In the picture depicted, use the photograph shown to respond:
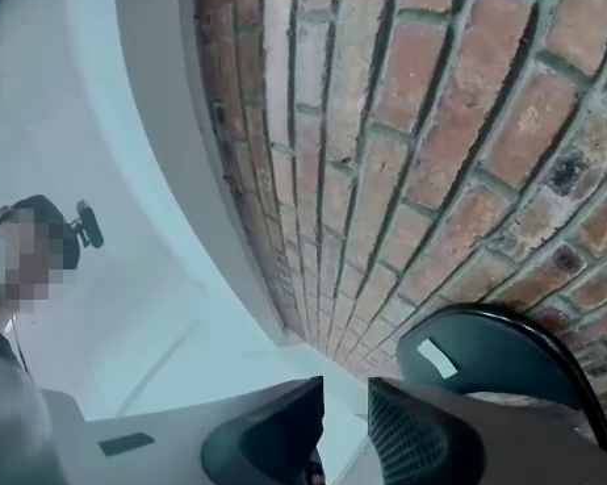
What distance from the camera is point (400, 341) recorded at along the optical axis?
15.04 inches

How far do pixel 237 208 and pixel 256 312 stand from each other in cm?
46.3

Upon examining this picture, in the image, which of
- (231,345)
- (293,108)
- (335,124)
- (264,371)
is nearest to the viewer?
(335,124)

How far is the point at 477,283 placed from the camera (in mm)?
191

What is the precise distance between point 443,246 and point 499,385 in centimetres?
23.5

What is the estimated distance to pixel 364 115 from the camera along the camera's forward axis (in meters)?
0.194

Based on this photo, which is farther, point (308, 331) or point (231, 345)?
point (231, 345)

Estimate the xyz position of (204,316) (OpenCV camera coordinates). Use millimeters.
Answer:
(-819, 561, 1481)

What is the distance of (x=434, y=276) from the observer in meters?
0.239

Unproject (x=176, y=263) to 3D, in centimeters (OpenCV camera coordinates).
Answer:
(-127.6, 17.0, 187.4)

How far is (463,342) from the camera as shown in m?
0.192

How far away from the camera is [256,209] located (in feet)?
1.608

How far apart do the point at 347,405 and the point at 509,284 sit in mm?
1191

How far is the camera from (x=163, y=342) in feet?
4.475

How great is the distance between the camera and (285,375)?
1090mm

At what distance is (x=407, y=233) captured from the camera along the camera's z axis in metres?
0.237

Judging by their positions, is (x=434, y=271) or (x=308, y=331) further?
(x=308, y=331)

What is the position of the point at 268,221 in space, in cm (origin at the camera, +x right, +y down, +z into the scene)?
(-8.4, -5.1, 48.4)

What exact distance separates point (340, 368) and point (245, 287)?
0.847m

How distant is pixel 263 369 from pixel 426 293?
4.074 feet

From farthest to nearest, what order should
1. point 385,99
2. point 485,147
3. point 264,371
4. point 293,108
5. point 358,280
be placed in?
point 264,371 → point 358,280 → point 293,108 → point 385,99 → point 485,147

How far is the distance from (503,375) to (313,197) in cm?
39.4

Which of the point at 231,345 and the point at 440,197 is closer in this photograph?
the point at 440,197
